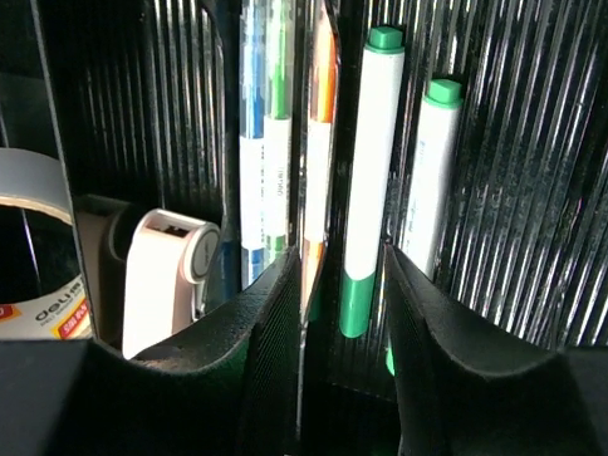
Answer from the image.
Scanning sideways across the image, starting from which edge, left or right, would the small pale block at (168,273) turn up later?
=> right
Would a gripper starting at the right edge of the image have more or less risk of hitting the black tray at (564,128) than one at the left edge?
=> more
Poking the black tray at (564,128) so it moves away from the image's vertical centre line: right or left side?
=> left
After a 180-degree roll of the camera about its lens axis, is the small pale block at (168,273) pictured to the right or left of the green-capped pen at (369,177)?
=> right
